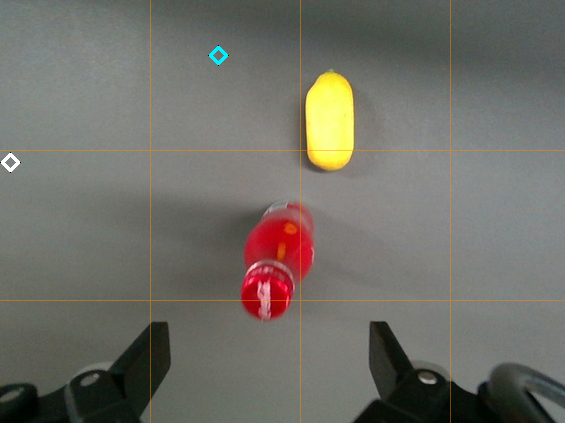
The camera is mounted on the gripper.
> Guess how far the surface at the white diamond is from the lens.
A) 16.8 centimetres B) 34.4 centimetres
B
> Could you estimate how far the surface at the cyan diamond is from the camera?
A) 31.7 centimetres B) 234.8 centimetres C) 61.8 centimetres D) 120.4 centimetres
A
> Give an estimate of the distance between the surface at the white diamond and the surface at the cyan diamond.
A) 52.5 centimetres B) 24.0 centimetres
B
